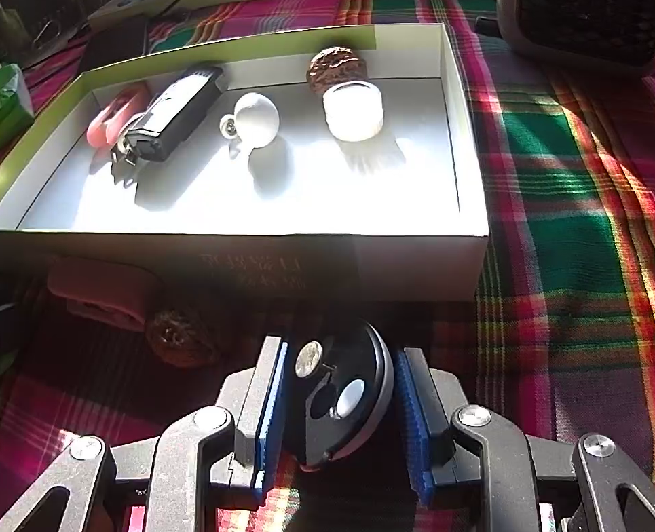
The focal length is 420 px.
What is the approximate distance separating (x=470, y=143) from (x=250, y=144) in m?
0.11

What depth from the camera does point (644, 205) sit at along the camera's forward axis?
0.14m

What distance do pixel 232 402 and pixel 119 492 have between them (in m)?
0.03

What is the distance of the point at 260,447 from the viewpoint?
77 millimetres

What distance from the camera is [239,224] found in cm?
17.1

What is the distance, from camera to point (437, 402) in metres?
0.09

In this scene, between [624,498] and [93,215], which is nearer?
[624,498]

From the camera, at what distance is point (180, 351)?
120mm

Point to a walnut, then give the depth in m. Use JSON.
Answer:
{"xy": [182, 334], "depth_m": 0.120}

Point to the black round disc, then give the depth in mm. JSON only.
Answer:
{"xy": [340, 399], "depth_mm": 99}

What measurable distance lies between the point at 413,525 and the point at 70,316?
15.6 centimetres

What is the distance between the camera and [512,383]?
0.385 feet

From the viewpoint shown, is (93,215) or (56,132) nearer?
(93,215)

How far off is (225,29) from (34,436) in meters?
0.33

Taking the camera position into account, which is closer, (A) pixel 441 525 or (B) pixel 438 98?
(A) pixel 441 525

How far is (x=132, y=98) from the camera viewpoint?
0.23 metres

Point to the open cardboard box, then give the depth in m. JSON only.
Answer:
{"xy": [230, 256], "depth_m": 0.126}

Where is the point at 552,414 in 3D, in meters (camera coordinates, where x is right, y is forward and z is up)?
(0.068, 0.109, -0.047)

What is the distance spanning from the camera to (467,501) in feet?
0.22

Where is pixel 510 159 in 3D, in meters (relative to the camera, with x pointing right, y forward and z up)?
(0.083, 0.172, 0.047)
